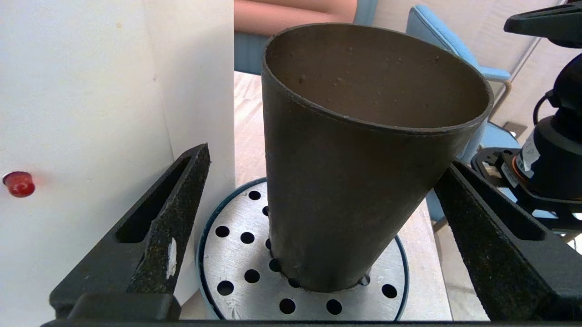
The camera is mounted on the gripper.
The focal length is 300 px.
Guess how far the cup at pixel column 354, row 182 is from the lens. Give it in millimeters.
Roughly 90 millimeters from the viewpoint.
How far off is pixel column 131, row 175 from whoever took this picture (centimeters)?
Depth: 10.3 centimeters.
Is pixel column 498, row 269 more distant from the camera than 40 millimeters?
Yes
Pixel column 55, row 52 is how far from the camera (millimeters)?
Approximately 70 millimeters.
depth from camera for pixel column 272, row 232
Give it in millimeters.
Close to 149 millimeters.
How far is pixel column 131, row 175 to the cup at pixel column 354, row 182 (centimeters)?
Somewhere around 7.6 centimeters.
